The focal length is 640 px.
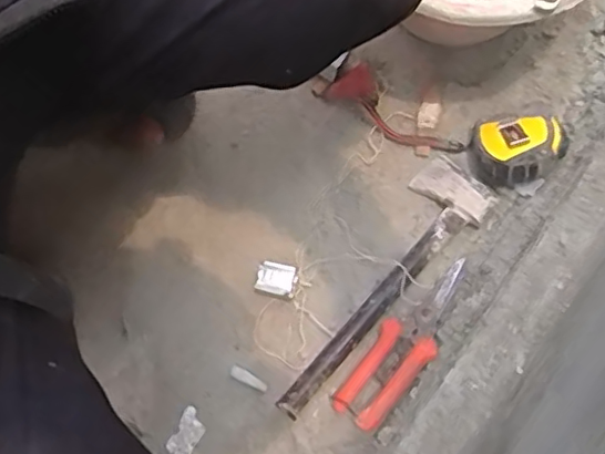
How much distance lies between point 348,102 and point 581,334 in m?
0.308

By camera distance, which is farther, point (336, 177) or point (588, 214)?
point (336, 177)

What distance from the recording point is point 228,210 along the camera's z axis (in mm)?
618

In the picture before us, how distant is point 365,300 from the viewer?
585 mm

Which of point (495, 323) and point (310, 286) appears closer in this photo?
point (495, 323)

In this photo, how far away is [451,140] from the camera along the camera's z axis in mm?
625

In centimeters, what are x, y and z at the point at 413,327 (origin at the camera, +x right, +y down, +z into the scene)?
(9.9, 8.9, 56.9)

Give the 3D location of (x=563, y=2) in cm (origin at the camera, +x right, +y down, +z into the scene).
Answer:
(19.9, -17.1, 49.0)

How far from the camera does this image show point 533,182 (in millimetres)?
599

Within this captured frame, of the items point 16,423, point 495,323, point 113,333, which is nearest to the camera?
point 16,423

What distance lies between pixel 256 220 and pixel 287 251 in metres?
0.043

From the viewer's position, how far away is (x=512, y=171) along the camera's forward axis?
0.578m

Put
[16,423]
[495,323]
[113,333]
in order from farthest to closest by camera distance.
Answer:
[113,333]
[495,323]
[16,423]

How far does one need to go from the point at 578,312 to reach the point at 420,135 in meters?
0.225

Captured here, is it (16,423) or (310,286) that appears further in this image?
(310,286)

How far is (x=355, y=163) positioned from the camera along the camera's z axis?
0.630 meters

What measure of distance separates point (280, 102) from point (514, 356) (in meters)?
0.325

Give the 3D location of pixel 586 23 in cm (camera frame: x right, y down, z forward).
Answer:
(28.4, -20.3, 64.2)

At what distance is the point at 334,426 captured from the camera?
567 millimetres

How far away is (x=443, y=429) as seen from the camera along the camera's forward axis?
0.519 m

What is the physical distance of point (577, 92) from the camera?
62.7 centimetres

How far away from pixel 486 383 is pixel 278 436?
189mm

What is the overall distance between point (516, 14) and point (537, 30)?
17.6 cm
